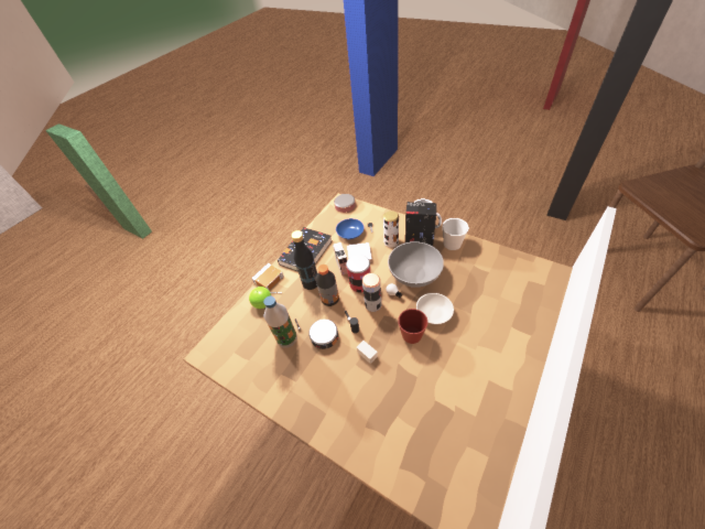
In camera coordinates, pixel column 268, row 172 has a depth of 274.4 cm.
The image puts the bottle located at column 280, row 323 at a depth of 96.5 cm.
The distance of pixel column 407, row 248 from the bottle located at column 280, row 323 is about 50.4 cm.
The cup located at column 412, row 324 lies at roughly 106.0 cm from the camera.
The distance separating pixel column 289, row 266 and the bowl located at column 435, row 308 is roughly 52.2 cm.
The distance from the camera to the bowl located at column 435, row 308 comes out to 110.0 cm.
